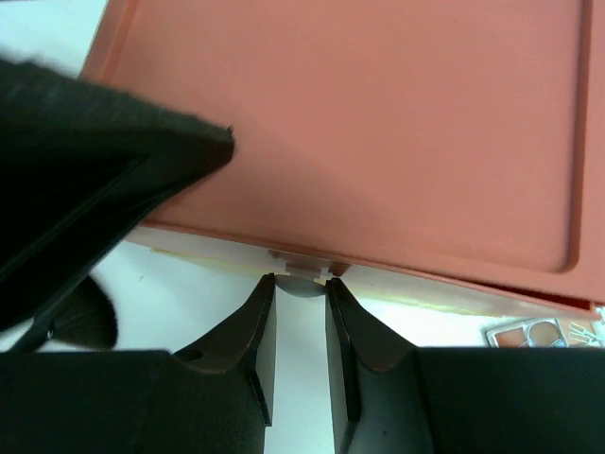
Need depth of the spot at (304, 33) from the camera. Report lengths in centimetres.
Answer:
The camera is 13 cm from the spot at (304, 33).
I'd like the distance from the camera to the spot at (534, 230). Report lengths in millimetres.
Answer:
Around 109 mm.
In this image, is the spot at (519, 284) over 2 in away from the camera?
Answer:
yep
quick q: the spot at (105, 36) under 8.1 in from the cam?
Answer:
yep
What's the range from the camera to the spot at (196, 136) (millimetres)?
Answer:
It's roughly 97 mm from the lens.
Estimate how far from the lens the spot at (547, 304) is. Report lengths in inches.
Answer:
The spot at (547, 304) sits about 4 in away.
